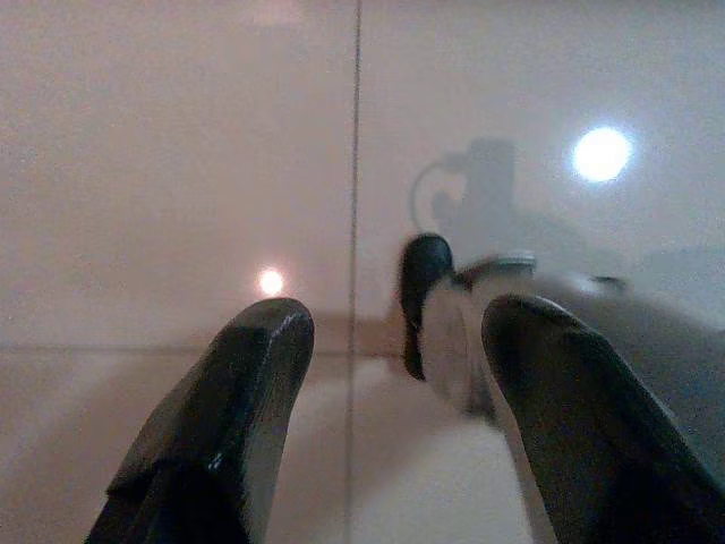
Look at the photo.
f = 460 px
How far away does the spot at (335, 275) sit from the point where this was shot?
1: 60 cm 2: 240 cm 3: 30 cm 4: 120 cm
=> 1
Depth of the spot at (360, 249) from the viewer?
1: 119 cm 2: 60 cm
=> 2
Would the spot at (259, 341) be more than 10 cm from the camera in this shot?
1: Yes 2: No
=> 2
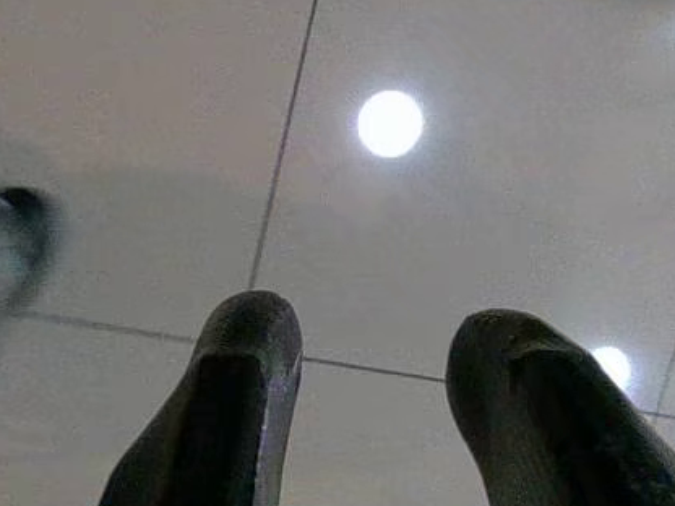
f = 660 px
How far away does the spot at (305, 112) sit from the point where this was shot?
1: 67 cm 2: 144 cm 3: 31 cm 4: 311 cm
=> 1
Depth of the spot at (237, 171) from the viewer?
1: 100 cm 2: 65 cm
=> 2
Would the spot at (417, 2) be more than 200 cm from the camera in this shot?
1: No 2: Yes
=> 1
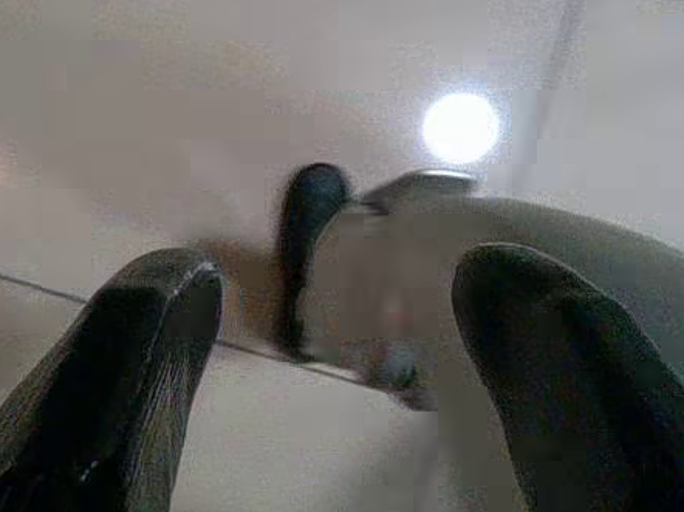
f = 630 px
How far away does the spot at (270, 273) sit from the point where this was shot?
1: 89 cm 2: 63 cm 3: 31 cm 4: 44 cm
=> 2
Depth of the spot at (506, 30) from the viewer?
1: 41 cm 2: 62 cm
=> 2
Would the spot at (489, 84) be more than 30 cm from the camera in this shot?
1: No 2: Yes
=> 2
